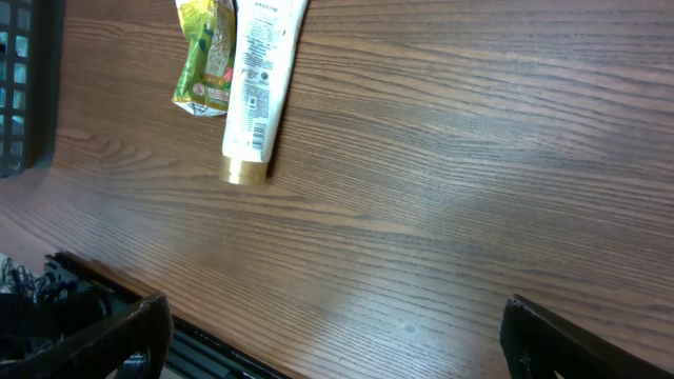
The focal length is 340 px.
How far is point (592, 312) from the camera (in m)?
0.263
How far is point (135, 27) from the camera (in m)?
0.450
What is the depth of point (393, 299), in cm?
32.9
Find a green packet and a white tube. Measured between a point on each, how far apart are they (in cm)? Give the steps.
Green packet: at (202, 78), depth: about 35.3 cm
White tube: at (268, 17), depth: about 32.3 cm
Difference in the image plane: about 8.8 cm
Depth difference = 35.3 - 32.3 = 3.0 cm
Straight-line distance = sqrt(difference in the image plane^2 + depth difference^2) = sqrt(8.8^2 + 3.0^2) = 9.3 cm
